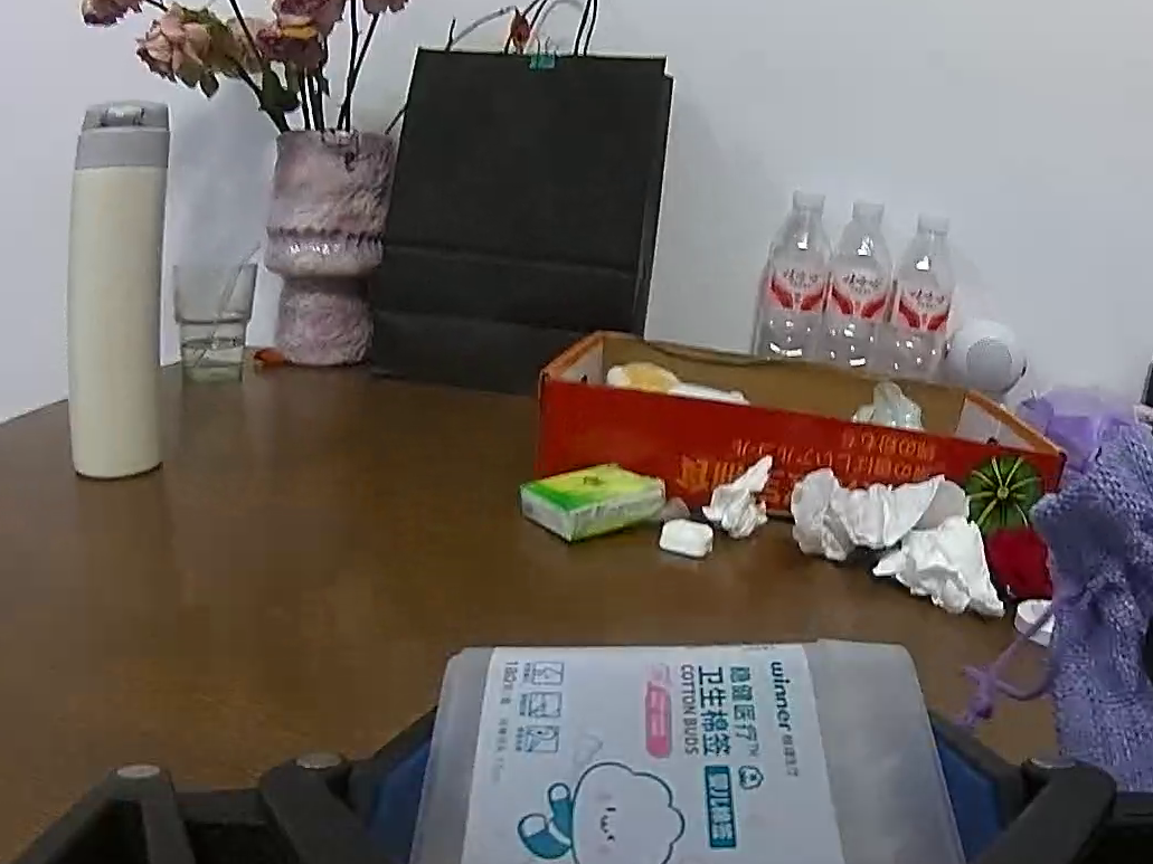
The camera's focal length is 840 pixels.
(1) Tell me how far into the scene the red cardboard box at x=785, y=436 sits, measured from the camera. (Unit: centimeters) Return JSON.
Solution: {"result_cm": 48.5}
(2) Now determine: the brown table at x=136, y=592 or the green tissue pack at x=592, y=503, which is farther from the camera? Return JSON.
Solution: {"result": "green tissue pack"}
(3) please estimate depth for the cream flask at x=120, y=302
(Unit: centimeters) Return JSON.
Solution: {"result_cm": 39.1}
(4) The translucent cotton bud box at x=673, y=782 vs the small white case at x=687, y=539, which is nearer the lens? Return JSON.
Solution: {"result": "translucent cotton bud box"}
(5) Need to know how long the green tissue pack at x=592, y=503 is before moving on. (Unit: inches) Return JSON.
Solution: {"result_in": 3.0}
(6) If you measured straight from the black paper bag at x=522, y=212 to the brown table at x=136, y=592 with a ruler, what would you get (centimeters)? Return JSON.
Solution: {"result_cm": 52.1}
